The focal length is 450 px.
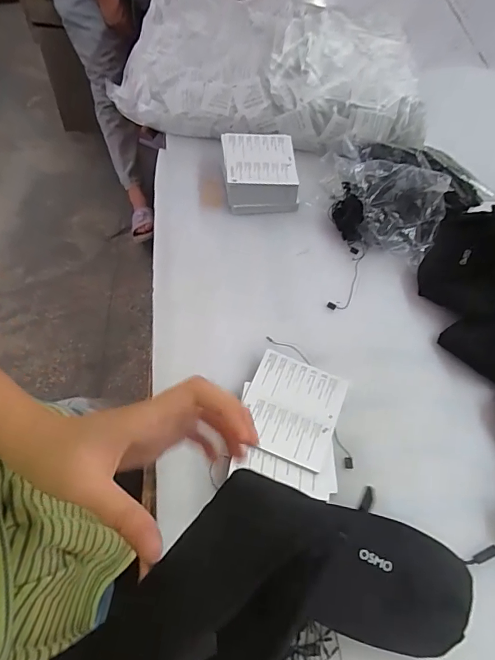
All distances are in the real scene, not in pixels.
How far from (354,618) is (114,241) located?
140.1 centimetres

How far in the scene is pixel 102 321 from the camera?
1432 mm

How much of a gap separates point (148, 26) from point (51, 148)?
1.31 metres

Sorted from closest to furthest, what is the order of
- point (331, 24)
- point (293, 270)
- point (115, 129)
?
point (293, 270) < point (331, 24) < point (115, 129)

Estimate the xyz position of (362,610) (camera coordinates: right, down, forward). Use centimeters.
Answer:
(8.3, 20.2, 32.1)

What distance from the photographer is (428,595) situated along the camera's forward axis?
1.070 feet

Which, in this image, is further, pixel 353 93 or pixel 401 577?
pixel 353 93

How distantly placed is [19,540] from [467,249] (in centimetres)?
56.0

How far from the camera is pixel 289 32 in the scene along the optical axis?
61.7 cm

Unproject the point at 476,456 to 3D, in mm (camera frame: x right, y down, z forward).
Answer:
(221, 123, 433)

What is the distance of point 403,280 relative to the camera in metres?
0.54

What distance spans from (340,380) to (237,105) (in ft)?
1.31

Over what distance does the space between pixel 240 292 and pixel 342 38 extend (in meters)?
0.43

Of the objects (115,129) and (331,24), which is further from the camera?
(115,129)

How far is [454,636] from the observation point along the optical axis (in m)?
0.32

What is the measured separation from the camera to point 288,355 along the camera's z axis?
1.523 ft

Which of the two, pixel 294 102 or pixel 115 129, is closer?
pixel 294 102

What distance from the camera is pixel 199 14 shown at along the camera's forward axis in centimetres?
68.8

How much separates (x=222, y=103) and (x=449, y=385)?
459 millimetres

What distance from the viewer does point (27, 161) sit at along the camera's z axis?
1856 mm

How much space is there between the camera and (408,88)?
1.993 feet

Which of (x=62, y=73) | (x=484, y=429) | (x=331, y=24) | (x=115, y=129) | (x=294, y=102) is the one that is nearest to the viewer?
(x=484, y=429)

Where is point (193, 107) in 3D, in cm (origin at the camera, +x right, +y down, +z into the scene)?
(-7.3, -29.9, 60.1)
